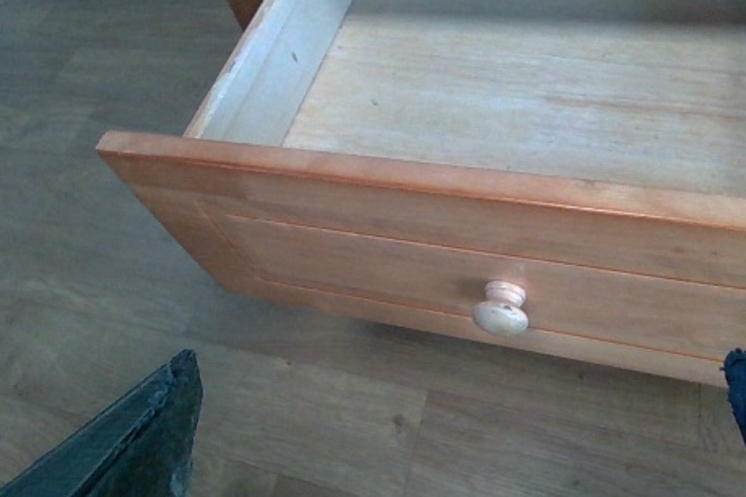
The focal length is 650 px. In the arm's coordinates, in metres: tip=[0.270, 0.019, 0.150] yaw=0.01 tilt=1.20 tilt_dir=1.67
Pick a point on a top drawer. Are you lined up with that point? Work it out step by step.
Top drawer: at (581, 101)
Spot straight below the gripper: below the picture
Offset right in the picture ≈ 0.060 m
Offset up in the picture ≈ 0.253 m
Picture right, in the arm's axes = (cos(yaw), sin(yaw)) = (cos(0.01), sin(0.01)) = (1.000, 0.010)
Picture up, in the arm's axes = (-sin(yaw), cos(yaw)) = (-0.010, 1.000)
Move = offset right × picture right + offset up × picture up = 0.060 × (1.000, 0.010) + 0.253 × (-0.010, 1.000) = (0.057, 0.254) m
Target = tip + move = (0.270, 0.019) + (0.057, 0.254) = (0.327, 0.273) m
Distance to move = √(0.057² + 0.254²) = 0.260 m
Lined up (within 0.02 m)? 0.260 ≥ 0.02, so no
